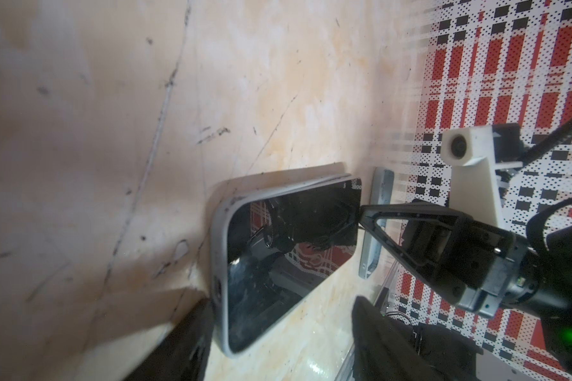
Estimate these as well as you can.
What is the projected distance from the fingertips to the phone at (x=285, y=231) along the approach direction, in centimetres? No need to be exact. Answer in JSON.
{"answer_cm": 4}

